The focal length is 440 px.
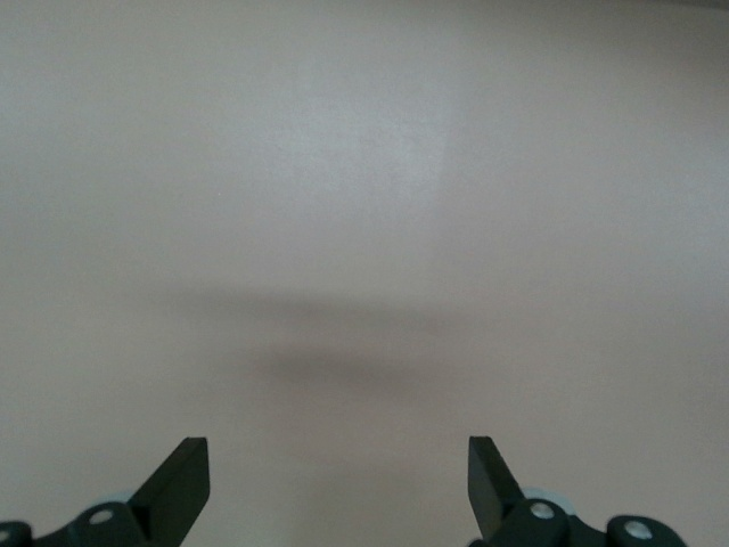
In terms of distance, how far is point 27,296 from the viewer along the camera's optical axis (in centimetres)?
54.7

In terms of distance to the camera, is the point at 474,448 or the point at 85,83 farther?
the point at 85,83

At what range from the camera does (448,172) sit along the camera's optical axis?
1.774ft

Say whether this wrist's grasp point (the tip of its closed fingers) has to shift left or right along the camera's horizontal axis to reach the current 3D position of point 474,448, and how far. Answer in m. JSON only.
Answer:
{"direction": "right", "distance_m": 0.045}

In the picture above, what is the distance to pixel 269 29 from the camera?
506 mm

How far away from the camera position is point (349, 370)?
57.7 centimetres

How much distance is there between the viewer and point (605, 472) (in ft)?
2.01

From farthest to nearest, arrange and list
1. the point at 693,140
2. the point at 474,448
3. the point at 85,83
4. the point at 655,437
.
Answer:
the point at 655,437, the point at 693,140, the point at 85,83, the point at 474,448

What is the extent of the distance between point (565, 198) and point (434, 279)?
19.3cm

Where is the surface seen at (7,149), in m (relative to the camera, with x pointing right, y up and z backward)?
(-0.426, 0.152, -0.517)

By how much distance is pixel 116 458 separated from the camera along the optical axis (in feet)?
1.92

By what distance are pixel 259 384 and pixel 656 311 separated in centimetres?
53.3

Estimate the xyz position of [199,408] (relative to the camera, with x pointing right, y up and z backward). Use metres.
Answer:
(-0.221, -0.171, -0.579)

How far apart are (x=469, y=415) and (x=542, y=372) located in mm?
113

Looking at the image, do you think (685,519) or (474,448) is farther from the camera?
(685,519)

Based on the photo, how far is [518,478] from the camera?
60.6cm

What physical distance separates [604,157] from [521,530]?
556mm

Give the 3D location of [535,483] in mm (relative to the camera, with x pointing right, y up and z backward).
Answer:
(235, -287, -613)

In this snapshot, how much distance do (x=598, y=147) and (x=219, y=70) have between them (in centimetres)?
46.7

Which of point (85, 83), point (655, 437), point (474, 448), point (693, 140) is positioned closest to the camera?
point (474, 448)

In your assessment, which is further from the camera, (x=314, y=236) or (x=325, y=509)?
(x=325, y=509)

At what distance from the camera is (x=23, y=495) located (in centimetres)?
58.8

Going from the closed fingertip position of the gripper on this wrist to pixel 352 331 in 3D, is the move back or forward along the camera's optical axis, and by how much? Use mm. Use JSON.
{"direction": "forward", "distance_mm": 405}

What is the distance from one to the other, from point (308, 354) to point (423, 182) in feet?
0.86

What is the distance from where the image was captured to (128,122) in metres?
0.52

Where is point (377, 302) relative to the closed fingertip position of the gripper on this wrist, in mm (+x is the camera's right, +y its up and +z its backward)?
(22, 32, -400)

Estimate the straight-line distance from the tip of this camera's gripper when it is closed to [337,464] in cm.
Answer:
47.5
